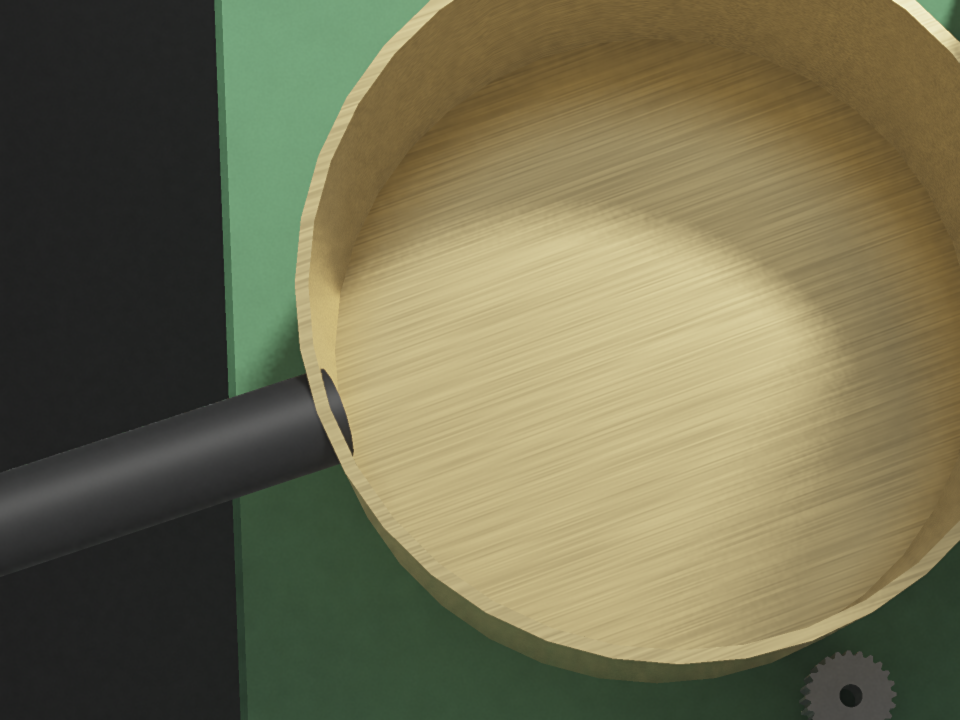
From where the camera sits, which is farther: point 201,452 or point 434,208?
point 434,208

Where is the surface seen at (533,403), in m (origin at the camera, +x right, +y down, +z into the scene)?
(0.013, 0.011, 0.880)

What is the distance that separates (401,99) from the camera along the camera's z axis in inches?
33.11

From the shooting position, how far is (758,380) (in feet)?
2.891

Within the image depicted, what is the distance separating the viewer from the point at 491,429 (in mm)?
879

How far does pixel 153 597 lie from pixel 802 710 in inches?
27.09

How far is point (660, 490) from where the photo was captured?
877 millimetres

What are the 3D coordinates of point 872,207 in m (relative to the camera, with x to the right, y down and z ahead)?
(0.098, -0.038, 0.888)

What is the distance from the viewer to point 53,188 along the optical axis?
1.553m

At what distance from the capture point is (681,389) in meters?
0.881

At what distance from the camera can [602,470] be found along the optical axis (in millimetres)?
877

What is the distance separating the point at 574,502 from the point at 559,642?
10.0 centimetres

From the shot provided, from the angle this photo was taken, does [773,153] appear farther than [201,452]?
Yes

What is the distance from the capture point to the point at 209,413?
78.7cm

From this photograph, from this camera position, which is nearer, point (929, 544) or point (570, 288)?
point (929, 544)

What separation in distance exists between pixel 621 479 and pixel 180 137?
711mm

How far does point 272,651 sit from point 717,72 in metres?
0.183
